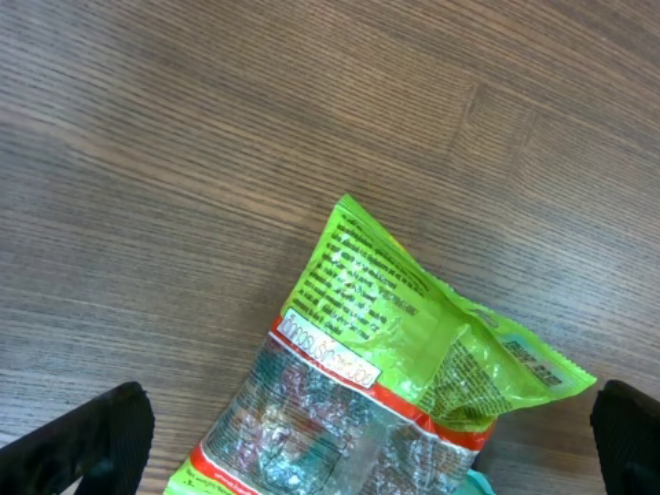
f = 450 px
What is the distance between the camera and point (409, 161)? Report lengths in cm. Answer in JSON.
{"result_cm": 21.5}
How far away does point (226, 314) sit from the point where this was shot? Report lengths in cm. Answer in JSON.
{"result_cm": 21.4}
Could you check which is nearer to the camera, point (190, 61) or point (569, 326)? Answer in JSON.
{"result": "point (190, 61)"}
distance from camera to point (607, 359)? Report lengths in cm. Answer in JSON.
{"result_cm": 26.0}
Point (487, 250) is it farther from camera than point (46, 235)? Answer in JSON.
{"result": true}
